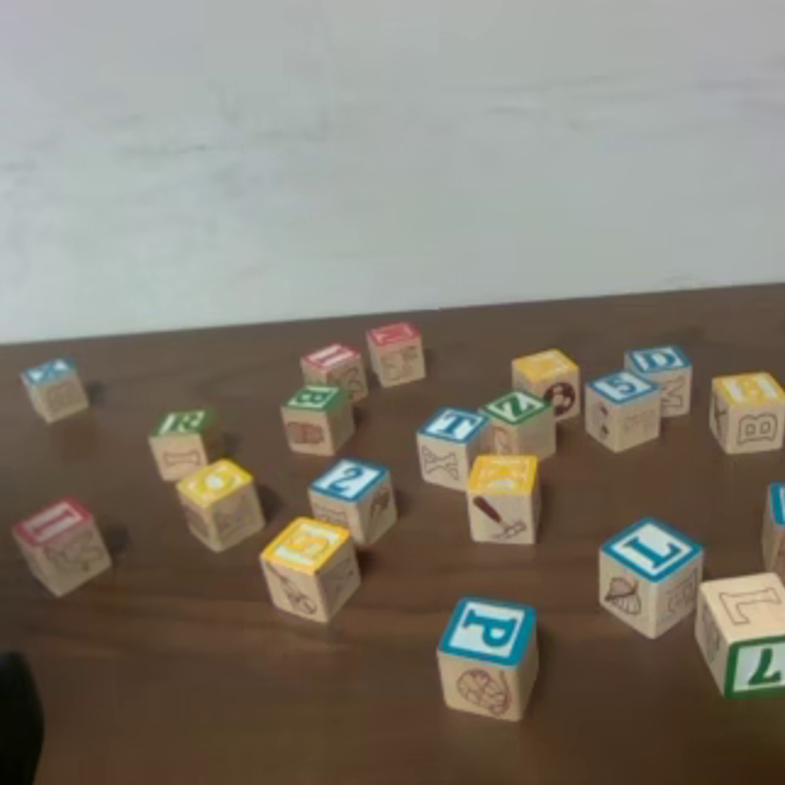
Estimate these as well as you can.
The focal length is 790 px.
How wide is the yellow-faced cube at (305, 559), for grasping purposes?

I'd put it at 47 millimetres.

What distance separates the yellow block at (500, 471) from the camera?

The camera is 369 millimetres from the yellow block at (500, 471).

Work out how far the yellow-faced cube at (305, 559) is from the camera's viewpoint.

Roughly 335 millimetres from the viewpoint.

